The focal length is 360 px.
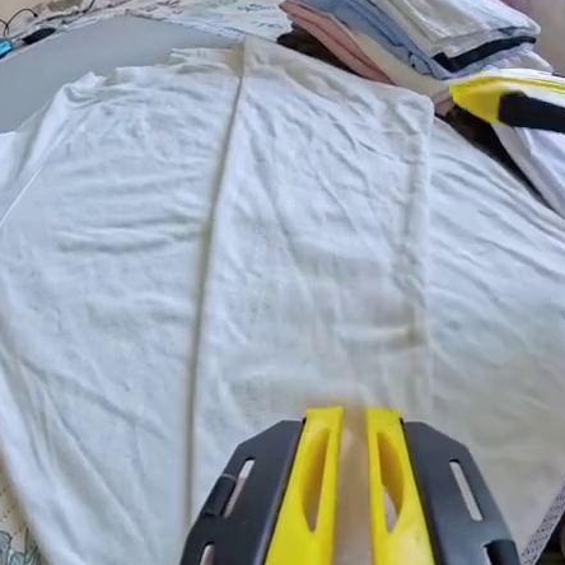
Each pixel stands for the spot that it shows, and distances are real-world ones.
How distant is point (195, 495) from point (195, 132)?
1.468ft

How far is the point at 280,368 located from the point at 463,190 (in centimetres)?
35.1

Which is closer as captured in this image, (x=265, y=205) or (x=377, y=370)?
(x=377, y=370)

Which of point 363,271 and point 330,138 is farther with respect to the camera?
point 330,138

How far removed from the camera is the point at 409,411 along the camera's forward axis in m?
0.236

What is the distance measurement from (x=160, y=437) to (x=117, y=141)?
0.422 meters

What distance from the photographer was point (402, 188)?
0.413 metres

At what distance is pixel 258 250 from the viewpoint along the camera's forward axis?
0.333m

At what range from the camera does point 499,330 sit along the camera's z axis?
29.4 cm

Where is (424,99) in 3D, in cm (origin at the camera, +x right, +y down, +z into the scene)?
(22.7, -33.8, 58.0)

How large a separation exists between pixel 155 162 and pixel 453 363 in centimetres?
40.5

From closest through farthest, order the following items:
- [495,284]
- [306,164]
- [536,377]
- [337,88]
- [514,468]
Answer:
[514,468]
[536,377]
[495,284]
[306,164]
[337,88]

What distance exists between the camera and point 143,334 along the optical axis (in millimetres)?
278

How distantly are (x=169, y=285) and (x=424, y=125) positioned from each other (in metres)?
0.458

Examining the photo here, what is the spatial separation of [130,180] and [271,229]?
19.6 cm

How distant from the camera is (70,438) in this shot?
0.222 metres

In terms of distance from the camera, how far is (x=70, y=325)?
11.19 inches

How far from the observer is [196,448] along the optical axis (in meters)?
0.216

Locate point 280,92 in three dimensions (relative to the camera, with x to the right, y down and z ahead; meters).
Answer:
(-0.014, -0.316, 0.572)

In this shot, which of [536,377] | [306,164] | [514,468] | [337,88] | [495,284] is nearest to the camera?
[514,468]

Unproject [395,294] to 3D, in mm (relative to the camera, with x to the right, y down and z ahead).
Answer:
(99, 8, 308)

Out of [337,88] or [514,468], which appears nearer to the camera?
[514,468]

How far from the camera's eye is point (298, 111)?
526mm
